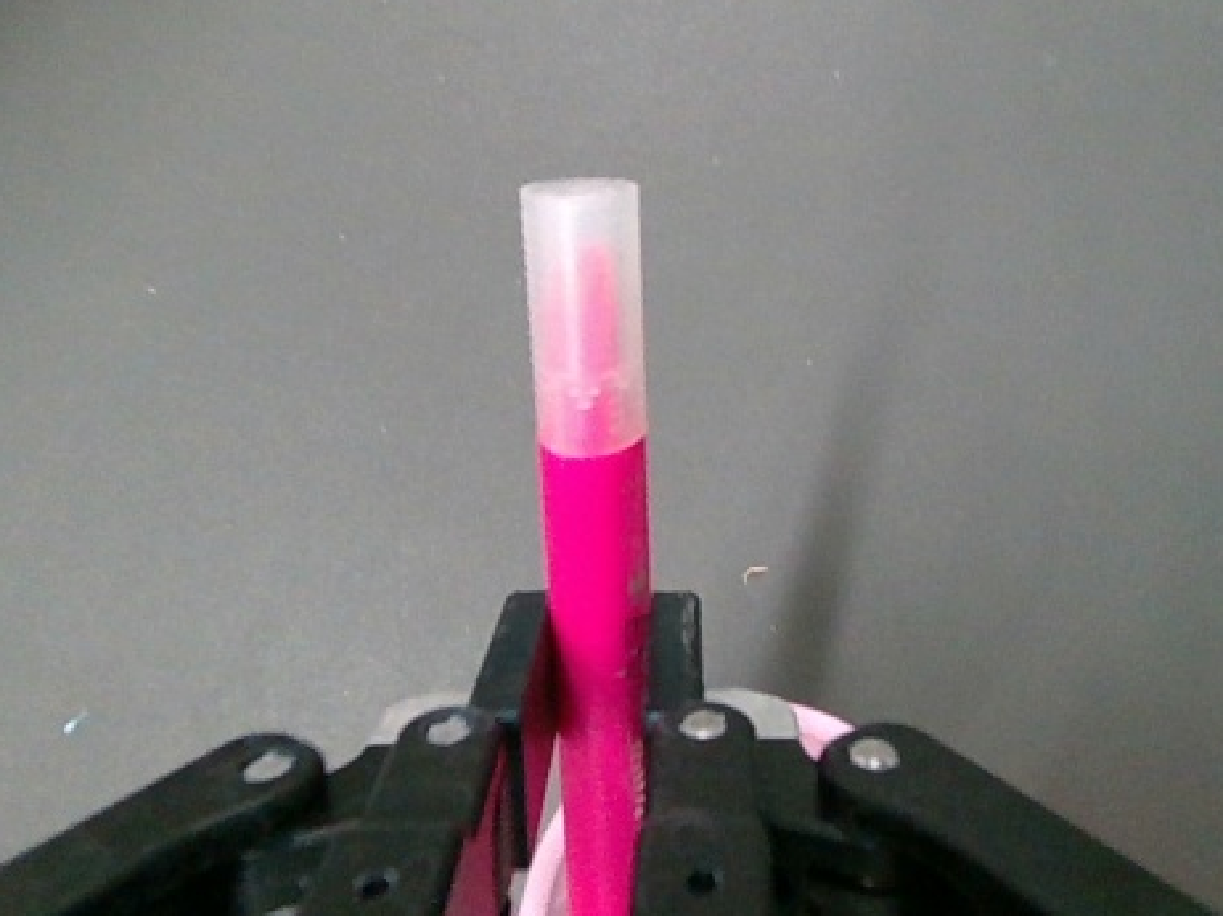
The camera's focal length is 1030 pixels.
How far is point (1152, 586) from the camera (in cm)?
31.3
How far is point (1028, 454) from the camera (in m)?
0.330
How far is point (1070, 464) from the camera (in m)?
0.329
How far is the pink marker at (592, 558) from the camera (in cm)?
14.0
